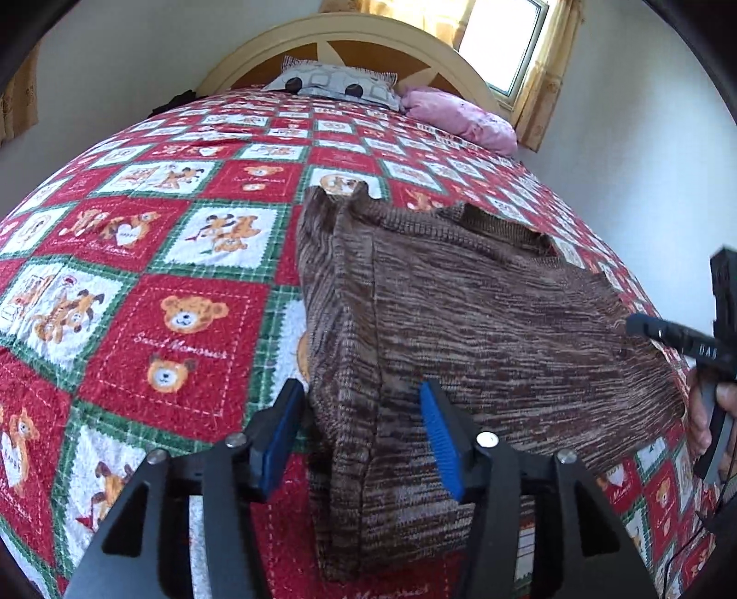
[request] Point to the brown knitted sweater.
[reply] (484, 314)
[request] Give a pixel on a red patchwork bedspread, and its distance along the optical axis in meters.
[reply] (152, 295), 0.134 metres
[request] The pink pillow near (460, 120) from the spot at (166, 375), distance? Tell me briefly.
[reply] Estimated: 1.351 metres.
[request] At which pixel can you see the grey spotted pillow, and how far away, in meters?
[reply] (336, 85), 0.927 metres
